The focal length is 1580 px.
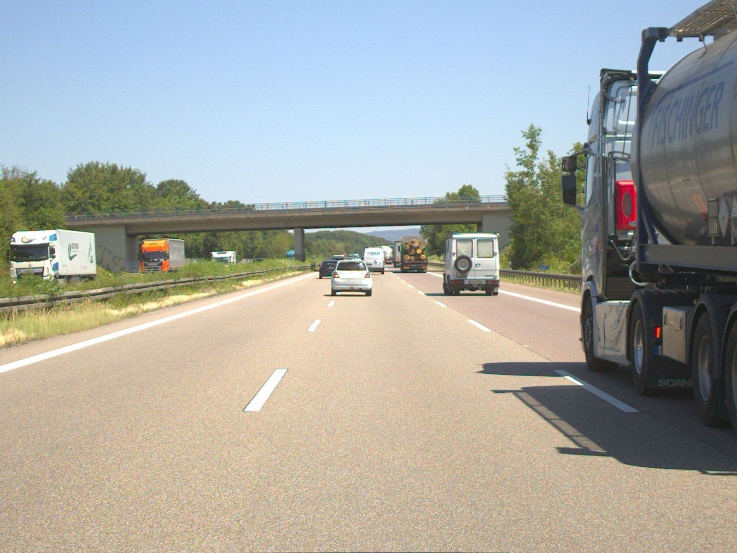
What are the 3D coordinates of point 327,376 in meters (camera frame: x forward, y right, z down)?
(20.85, -0.54, 1.31)

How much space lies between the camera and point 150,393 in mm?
18097

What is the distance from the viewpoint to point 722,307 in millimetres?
16173

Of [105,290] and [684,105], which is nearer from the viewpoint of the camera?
[684,105]

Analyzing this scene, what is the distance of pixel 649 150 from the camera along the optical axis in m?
19.4

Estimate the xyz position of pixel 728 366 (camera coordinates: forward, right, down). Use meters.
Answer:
(13.81, 3.15, 0.78)

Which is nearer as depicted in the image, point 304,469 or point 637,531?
point 637,531

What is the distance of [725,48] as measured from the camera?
52.9ft

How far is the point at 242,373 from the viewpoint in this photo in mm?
20962

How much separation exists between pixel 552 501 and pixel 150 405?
24.0ft

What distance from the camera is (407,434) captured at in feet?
46.0

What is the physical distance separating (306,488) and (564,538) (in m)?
2.41

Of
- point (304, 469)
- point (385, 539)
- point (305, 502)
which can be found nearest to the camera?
point (385, 539)

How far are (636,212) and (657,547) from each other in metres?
11.2

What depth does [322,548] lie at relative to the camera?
8.45 m

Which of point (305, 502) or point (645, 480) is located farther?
point (645, 480)

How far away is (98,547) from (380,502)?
2210mm

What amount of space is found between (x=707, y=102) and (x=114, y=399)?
23.7 ft

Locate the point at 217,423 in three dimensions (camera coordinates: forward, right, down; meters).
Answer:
(14.85, -1.42, 1.37)

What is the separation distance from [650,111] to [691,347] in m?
4.69

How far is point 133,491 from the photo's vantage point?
34.2 ft

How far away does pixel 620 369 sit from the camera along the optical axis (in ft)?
65.2

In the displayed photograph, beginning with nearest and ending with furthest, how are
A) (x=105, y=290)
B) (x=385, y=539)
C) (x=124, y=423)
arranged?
(x=385, y=539) → (x=124, y=423) → (x=105, y=290)
